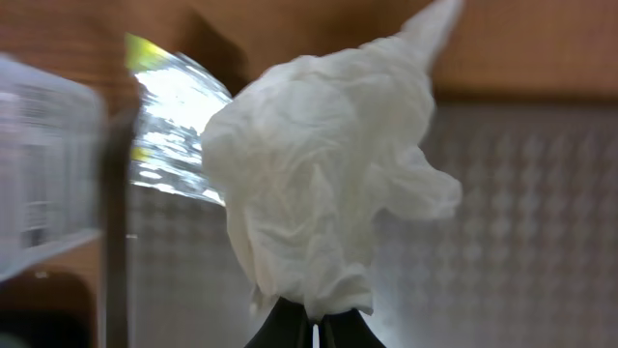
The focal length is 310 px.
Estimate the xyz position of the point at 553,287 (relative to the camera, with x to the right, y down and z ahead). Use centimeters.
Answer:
(16.7, 7.8, 21.4)

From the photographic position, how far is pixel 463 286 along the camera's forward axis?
21.7 cm

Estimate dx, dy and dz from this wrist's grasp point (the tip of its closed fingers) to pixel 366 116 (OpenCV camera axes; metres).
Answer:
(0.021, -0.056, 0.023)

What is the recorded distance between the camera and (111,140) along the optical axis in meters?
0.212

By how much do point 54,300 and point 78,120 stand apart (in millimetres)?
141

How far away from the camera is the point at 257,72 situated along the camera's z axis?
0.708 ft

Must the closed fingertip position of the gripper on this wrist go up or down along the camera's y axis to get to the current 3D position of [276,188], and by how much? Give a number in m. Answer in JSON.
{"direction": "up", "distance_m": 0.029}

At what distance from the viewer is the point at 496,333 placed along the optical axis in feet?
0.716

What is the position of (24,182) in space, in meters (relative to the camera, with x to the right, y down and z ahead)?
(-0.156, 0.004, 0.169)

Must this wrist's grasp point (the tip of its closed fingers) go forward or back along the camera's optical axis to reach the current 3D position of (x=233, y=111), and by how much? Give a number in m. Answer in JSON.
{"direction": "forward", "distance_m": 0.020}

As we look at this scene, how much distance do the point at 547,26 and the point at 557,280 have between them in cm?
17.1

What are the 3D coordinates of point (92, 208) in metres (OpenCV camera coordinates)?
(-0.149, 0.023, 0.210)

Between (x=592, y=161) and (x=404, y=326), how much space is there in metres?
0.168

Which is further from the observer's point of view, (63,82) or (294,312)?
(63,82)

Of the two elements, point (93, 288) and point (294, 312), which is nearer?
point (294, 312)

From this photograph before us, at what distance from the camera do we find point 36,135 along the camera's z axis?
0.175m

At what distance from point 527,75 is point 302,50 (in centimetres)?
15.1

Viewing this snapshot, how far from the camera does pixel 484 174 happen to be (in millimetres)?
211

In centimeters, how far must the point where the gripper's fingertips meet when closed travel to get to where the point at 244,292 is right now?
14.7

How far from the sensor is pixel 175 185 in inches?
7.95

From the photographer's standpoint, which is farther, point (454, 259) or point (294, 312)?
point (454, 259)

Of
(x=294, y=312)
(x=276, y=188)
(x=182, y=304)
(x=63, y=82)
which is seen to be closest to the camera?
(x=294, y=312)

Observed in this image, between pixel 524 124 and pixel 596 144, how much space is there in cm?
4.9

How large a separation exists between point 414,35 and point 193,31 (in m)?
0.150

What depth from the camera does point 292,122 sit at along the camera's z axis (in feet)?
0.358

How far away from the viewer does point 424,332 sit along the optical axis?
0.725 feet

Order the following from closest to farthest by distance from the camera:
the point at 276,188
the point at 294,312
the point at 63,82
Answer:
the point at 294,312
the point at 276,188
the point at 63,82
